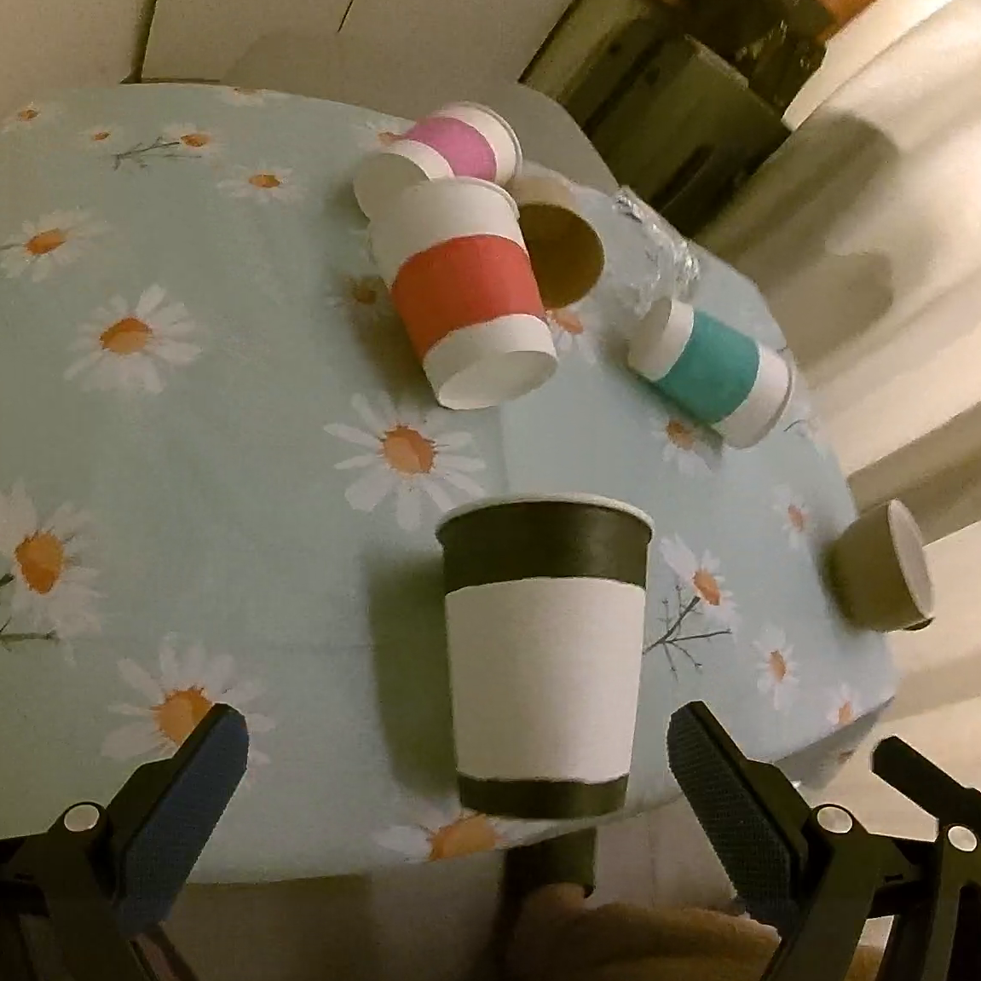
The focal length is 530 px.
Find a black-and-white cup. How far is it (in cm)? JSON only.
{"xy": [546, 658], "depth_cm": 14.1}
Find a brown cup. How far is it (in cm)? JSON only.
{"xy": [566, 245], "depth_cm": 24.4}
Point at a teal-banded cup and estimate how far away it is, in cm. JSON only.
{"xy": [711, 372], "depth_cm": 26.8}
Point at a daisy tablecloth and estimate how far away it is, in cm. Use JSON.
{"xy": [187, 470], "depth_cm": 16.9}
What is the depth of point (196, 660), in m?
0.151
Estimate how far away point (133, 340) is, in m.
0.173
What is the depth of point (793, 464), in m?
0.372
